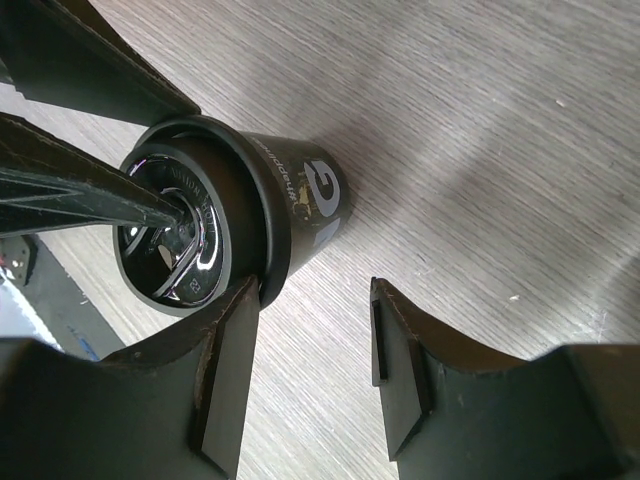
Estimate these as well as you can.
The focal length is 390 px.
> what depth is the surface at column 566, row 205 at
about 17.2 centimeters
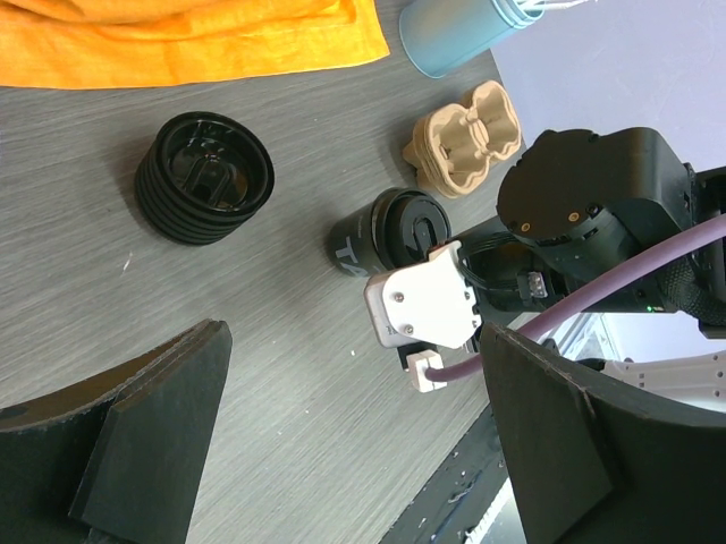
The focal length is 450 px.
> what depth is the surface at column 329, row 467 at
about 45.0 centimeters
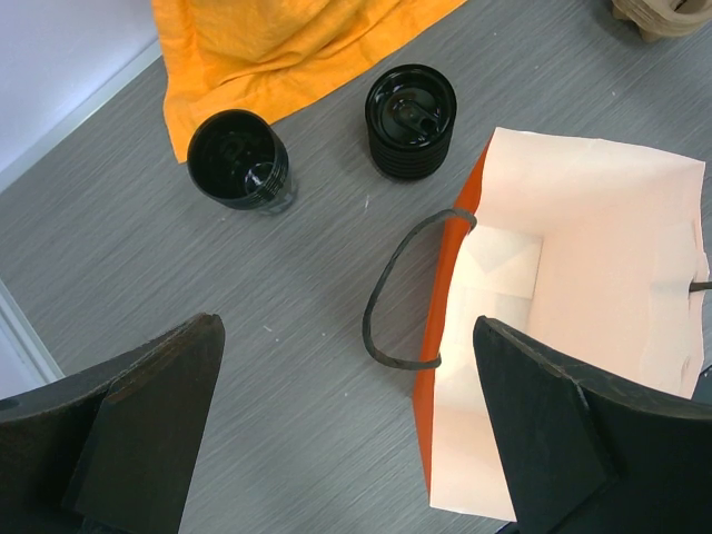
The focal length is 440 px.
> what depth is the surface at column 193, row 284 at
about 53.3 centimeters
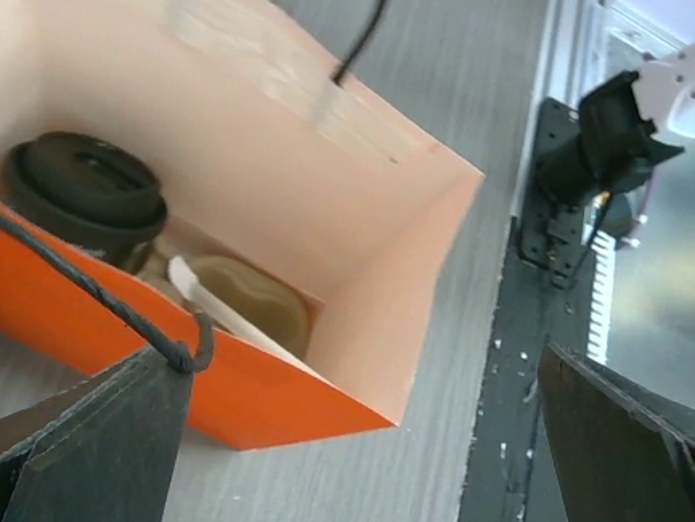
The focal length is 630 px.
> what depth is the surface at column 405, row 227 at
about 37.9 centimeters
